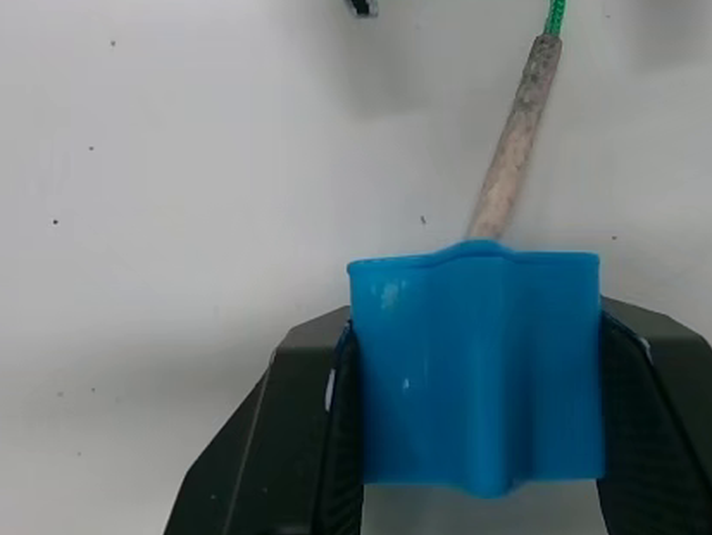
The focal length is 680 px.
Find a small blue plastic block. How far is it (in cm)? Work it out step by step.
Position in the image: (480, 333)
Edge pixels: (471, 240), (486, 495)
Size in pixels = sqrt((486 - 471)^2 + (495 - 240)^2) = 255 px
Physical size ≈ 3.0 cm
Depth = focal length * physical size / size in pixels = 680 * 3.0 / 255 = 8.0 cm
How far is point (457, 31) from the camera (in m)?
0.109
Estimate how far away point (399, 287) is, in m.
0.084
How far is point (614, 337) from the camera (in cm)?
8.0
